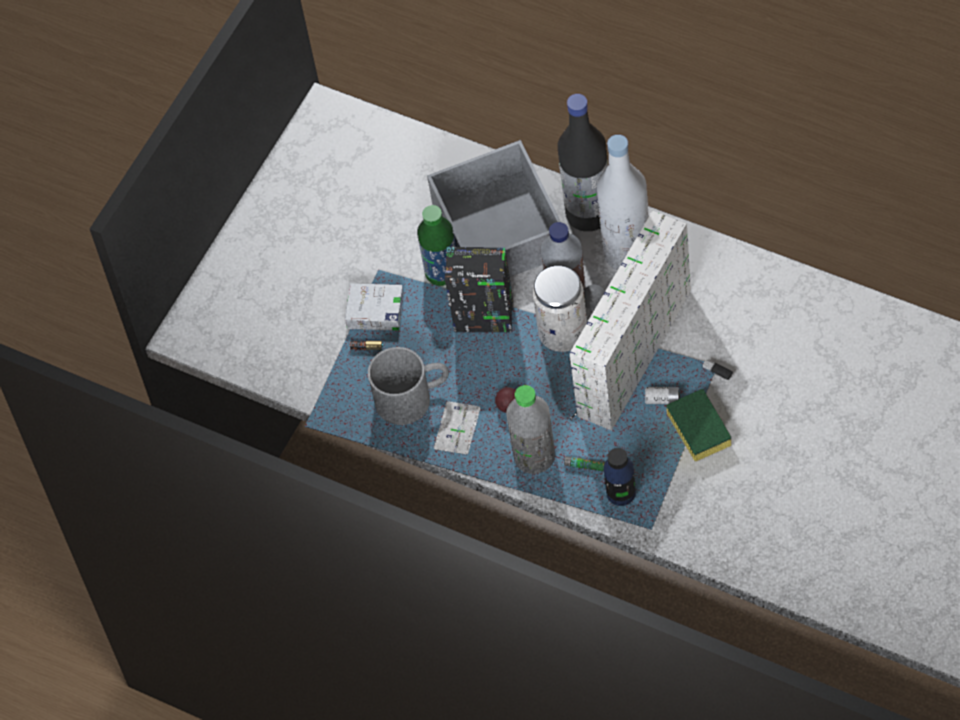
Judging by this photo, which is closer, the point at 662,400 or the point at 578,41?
the point at 662,400

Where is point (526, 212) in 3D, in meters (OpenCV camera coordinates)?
(0.074, -0.236, 5.122)

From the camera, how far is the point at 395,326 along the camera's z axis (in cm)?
501.8

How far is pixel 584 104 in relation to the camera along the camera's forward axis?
191.16 inches

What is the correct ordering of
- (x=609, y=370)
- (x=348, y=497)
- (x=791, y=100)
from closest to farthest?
1. (x=348, y=497)
2. (x=609, y=370)
3. (x=791, y=100)

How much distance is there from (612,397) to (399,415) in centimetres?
33.4

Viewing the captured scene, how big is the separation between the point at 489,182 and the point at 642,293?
0.464 metres

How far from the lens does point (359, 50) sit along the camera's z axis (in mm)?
6224

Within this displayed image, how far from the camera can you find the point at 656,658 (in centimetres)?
435.2

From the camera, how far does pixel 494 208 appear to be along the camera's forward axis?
513.2cm

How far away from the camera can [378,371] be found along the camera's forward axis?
493.4cm

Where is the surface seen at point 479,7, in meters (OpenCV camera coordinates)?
(-0.001, -0.689, 6.252)

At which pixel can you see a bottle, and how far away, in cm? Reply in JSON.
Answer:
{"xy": [619, 477], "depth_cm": 476.2}

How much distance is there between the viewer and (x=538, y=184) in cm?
506.0

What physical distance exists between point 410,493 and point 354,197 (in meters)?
0.737

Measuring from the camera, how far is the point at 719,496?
15.843 feet

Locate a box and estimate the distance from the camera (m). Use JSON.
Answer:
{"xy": [631, 320], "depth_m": 4.776}

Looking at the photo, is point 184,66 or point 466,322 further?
point 184,66

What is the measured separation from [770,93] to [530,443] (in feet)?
4.966
